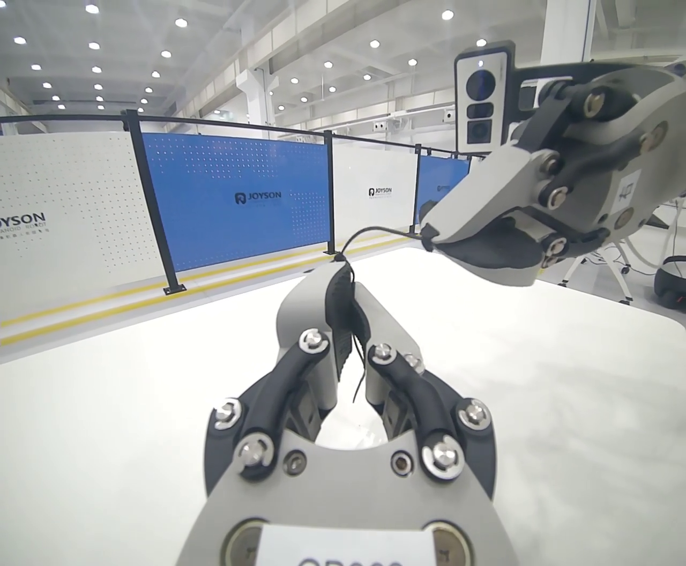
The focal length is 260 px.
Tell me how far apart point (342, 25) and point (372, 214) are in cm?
399.5

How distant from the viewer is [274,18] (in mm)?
3754

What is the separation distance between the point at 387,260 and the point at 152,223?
5.820 ft

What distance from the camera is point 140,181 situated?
155.4 centimetres

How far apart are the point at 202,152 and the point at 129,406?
2.020 meters

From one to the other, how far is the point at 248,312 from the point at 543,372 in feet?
1.371

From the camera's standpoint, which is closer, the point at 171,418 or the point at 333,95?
the point at 171,418

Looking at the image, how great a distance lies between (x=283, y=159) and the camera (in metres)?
2.161

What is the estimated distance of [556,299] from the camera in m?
0.453

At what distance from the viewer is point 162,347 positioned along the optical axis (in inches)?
13.05

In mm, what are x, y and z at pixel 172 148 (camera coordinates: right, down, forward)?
(-1170, -896, 1640)

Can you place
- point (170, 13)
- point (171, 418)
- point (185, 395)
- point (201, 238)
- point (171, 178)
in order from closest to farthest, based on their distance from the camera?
point (171, 418) → point (185, 395) → point (171, 178) → point (201, 238) → point (170, 13)

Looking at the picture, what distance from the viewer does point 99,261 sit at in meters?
1.567

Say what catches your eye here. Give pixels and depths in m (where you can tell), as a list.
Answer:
- white counter (537, 375): 0.287 m
- black zip tie (375, 229)

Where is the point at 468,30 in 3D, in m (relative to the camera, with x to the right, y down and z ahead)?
(1.989, -4.231, 3.948)

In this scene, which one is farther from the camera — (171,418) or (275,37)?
(275,37)

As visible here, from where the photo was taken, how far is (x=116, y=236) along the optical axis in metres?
1.569

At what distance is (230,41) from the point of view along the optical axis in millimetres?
3950
